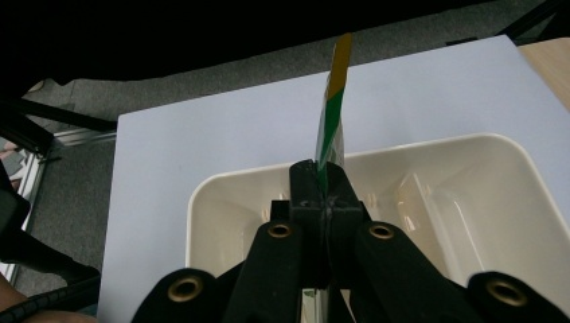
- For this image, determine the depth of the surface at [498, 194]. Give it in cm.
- 22.2 centimetres
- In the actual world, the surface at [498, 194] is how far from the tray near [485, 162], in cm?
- 2.7 centimetres
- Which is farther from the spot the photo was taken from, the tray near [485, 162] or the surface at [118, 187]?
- The surface at [118, 187]
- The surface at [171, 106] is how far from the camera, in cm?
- 37.3 centimetres
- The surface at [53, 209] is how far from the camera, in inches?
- 43.8 inches
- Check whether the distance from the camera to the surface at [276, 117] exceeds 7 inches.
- Yes
